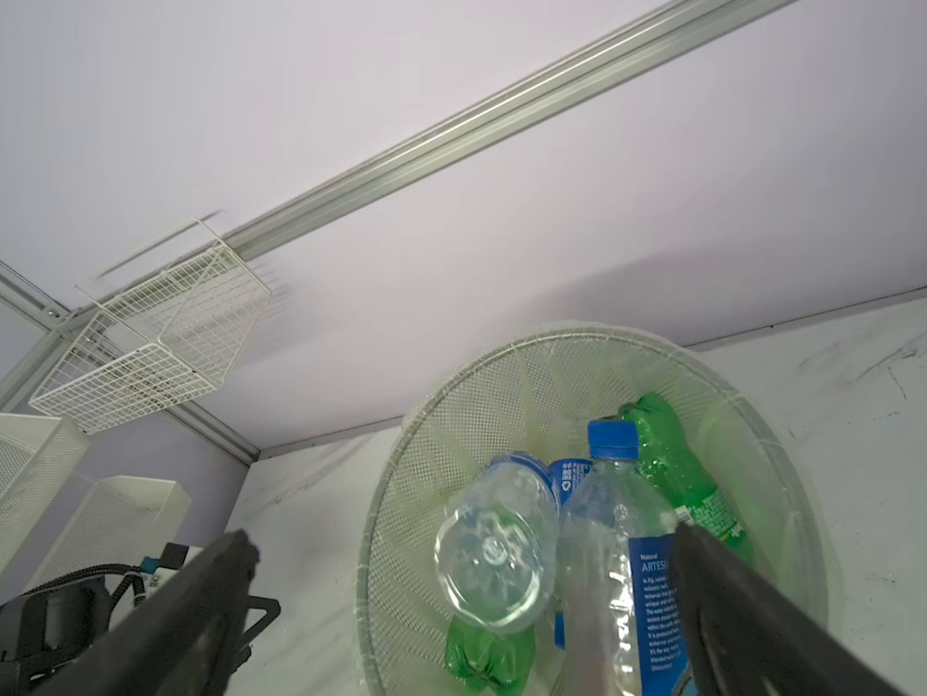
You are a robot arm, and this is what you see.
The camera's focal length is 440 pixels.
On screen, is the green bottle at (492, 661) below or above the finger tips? below
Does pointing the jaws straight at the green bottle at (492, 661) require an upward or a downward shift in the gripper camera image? down
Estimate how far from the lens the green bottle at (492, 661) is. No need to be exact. ~12 in
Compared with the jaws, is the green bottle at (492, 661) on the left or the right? right
